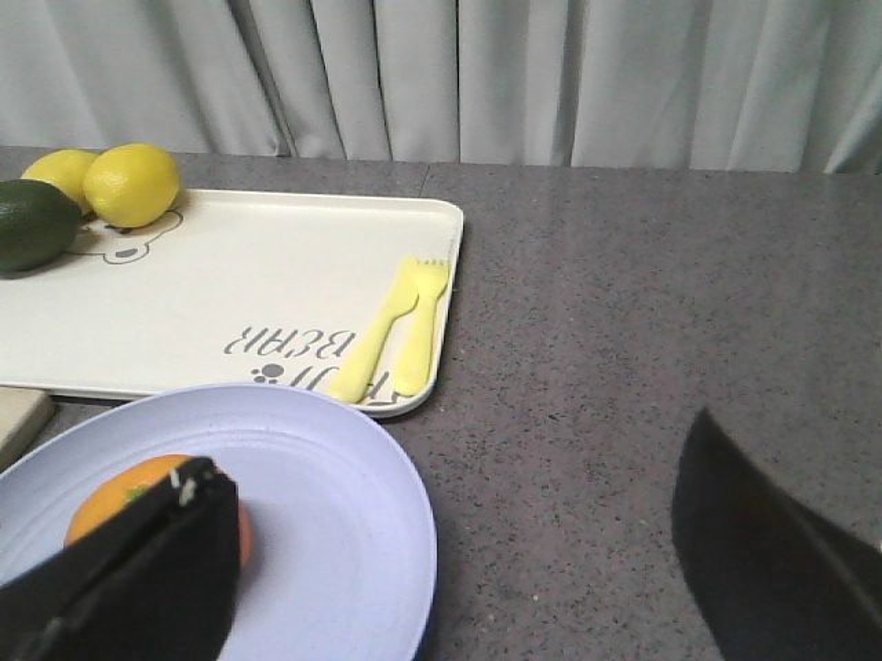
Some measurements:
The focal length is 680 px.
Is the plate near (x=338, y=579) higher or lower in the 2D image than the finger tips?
lower
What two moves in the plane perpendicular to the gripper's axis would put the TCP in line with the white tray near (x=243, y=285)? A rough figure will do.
15 centimeters to the left, 9 centimeters down
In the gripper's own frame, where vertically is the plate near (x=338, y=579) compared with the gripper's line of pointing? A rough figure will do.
16 centimeters down
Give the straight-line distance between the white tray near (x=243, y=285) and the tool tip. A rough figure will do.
around 43 centimeters
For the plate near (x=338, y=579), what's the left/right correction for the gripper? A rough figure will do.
5 centimeters to the left
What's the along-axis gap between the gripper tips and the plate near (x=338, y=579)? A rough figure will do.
around 16 centimeters
